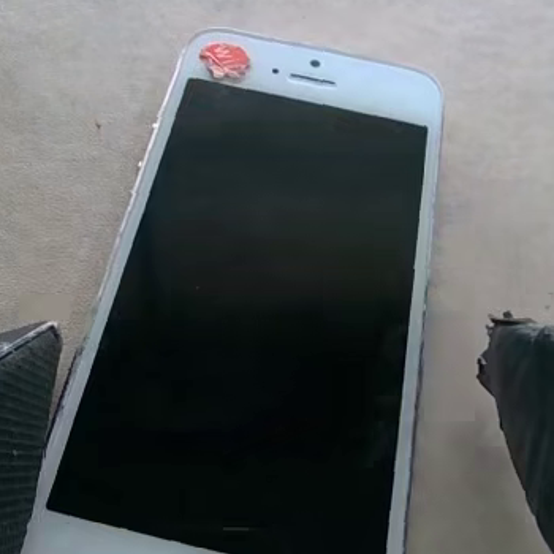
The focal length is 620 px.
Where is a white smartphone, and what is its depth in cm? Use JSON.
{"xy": [216, 531], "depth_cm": 9.2}
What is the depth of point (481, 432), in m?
0.107
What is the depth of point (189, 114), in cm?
12.9
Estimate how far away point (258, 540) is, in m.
0.092
